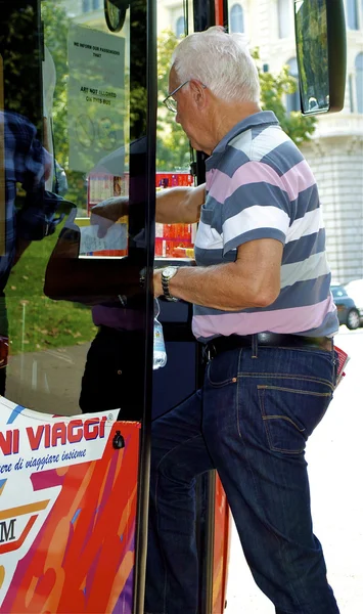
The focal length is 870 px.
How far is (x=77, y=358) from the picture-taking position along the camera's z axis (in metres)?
2.08

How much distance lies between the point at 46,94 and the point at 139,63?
0.28 metres

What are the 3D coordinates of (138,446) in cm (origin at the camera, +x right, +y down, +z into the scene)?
(-11, 35, 216)

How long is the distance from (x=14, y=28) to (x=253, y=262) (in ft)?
2.50

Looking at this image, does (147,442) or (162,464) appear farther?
(162,464)

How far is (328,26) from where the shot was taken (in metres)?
2.49

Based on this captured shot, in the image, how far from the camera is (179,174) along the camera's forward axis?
286 cm

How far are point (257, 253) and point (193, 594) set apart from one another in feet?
3.70

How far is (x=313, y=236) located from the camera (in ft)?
7.39

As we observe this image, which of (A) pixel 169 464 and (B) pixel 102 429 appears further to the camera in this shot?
(A) pixel 169 464

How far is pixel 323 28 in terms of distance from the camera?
250cm

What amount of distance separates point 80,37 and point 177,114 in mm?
401

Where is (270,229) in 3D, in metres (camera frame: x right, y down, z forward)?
(0.21, -0.19, 2.09)

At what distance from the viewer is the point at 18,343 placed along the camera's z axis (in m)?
1.96

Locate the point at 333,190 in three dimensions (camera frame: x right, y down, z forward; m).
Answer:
(5.02, -3.82, 28.61)

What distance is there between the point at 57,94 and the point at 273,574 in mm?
1319

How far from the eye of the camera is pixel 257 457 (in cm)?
223

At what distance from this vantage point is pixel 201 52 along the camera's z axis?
2.25 meters

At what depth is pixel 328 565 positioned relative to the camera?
14.3 feet

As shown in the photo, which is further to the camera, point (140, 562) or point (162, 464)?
point (162, 464)

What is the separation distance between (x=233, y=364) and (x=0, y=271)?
671 millimetres
